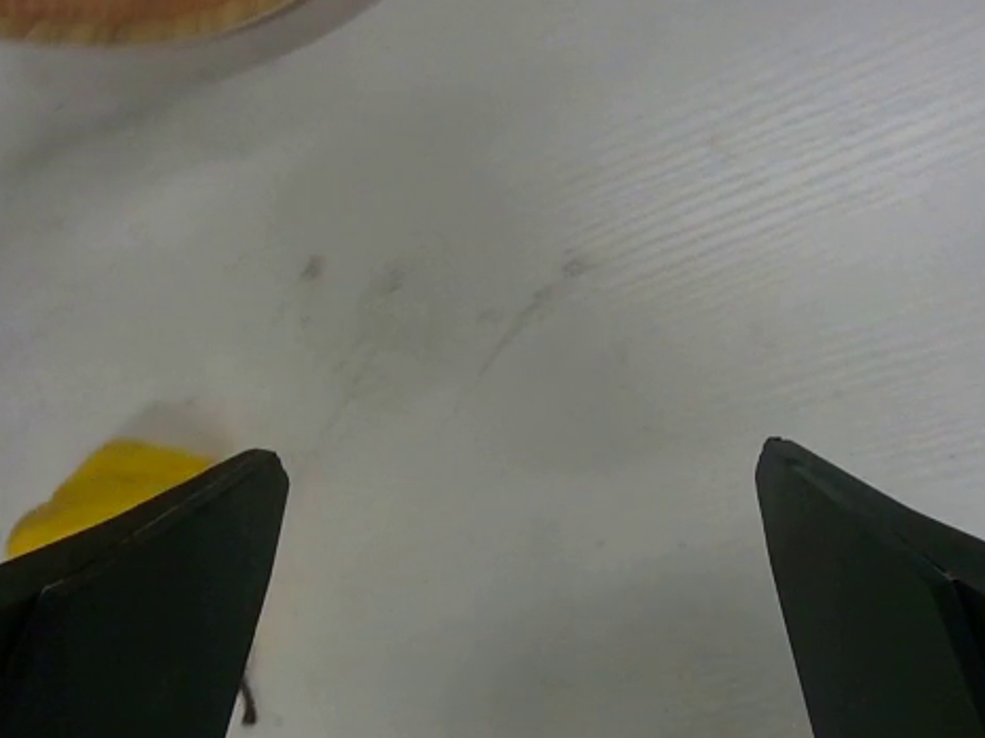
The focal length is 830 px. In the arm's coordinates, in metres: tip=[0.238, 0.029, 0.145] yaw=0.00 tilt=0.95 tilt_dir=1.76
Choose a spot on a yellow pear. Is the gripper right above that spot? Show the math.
Yellow pear: at (100, 490)
Spot straight below the gripper: (635, 436)
Error right in the image ≈ -0.183 m
Error up in the image ≈ -0.016 m
Image right, in the arm's axes = (cos(yaw), sin(yaw)) = (cos(0.00), sin(0.00)) = (1.000, 0.000)
Image up, in the arm's axes = (-sin(yaw), cos(yaw)) = (0.000, 1.000)
Move = error right × image right + error up × image up = -0.183 × (1.000, 0.000) + (-0.016) × (0.000, 1.000) = (-0.183, -0.016) m
Goal = tip + move = (0.238, 0.029) + (-0.183, -0.016) = (0.055, 0.013) m
Distance to move = √((-0.183)² + (-0.016)²) = 0.184 m
Lined up (within 0.02 m)? 0.184 ≥ 0.02, so no
